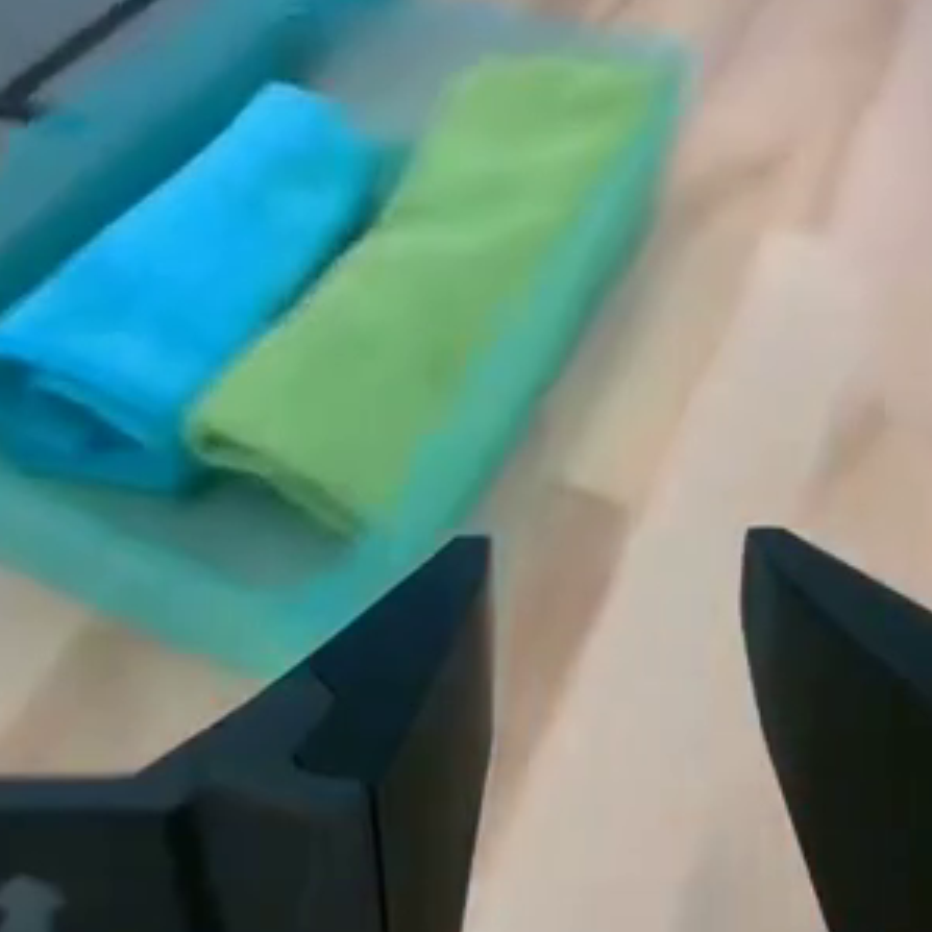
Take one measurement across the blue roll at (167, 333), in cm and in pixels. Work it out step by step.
Physical span ≈ 16.5 cm
Opposite edges: (20, 461), (377, 153)
Span in the image = √((377 - 20)² + (461 - 153)²) = 472 px
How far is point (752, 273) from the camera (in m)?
0.38
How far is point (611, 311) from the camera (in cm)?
36.8
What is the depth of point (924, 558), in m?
0.30
